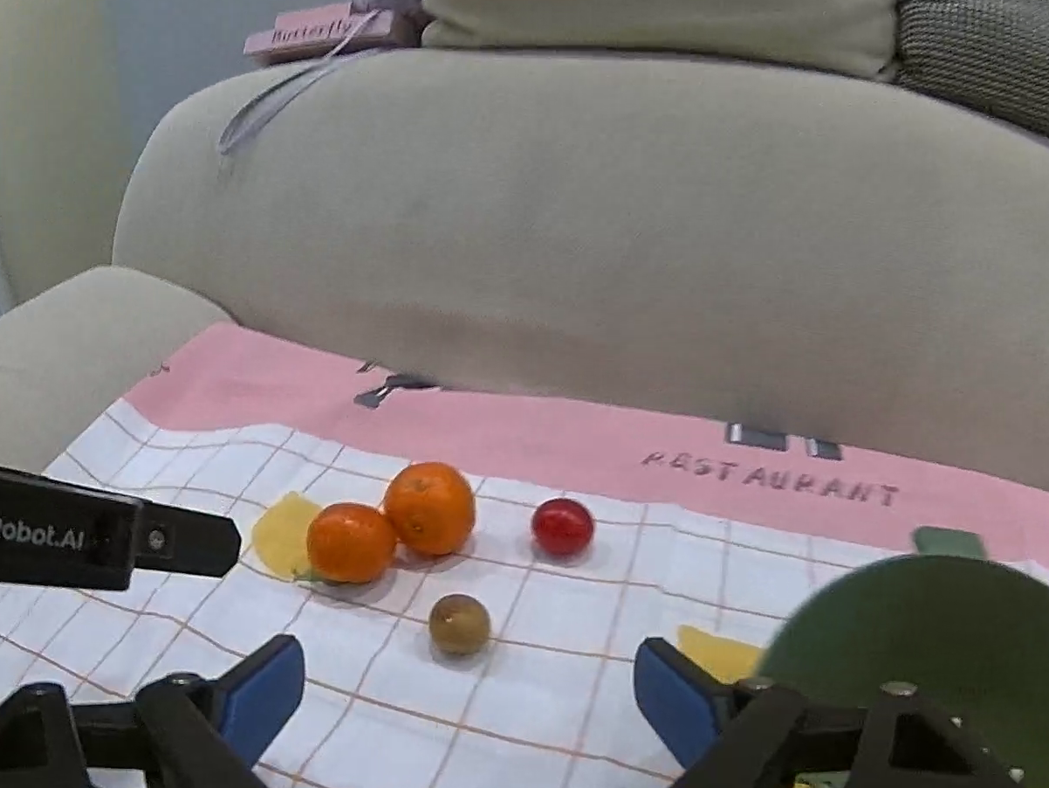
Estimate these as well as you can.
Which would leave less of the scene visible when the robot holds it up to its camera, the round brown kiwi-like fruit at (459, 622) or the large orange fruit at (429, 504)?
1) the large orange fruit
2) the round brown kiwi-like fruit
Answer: 1) the large orange fruit
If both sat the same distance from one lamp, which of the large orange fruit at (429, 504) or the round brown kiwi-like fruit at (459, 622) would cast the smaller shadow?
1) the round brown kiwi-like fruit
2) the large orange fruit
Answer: 1) the round brown kiwi-like fruit
